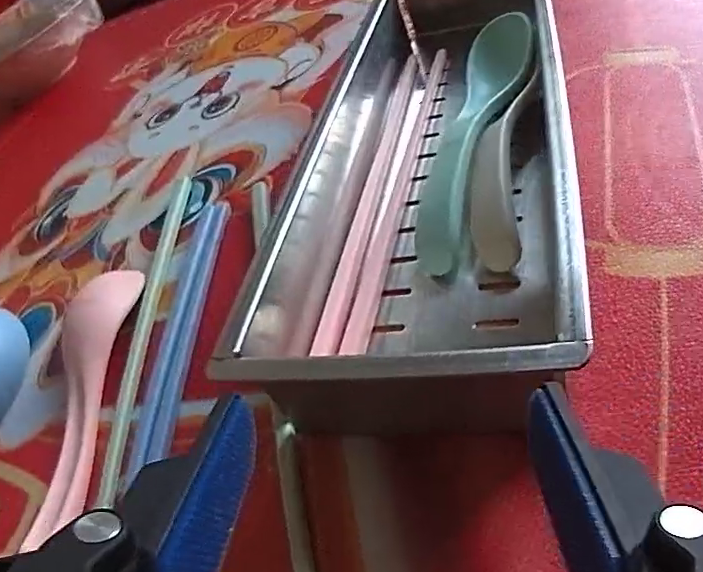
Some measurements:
<question>How far does pixel (x=277, y=230) lie from the point of view of this shot (m)?</question>
<answer>0.194 meters</answer>
<question>How much extra distance from the camera does pixel (x=179, y=149) have compared with pixel (x=320, y=231) (m)?</question>
<answer>0.143 meters</answer>
<question>Is it the case that pixel (x=526, y=285) lies farther from the camera than pixel (x=347, y=19)?</question>
<answer>no</answer>
<question>Which has the lower depth value, pixel (x=689, y=569) or pixel (x=686, y=408)?</question>
<answer>pixel (x=689, y=569)</answer>
<question>Give an estimate of the distance between pixel (x=179, y=149) and pixel (x=526, y=285). (Unit: m)</question>
<answer>0.244 meters</answer>
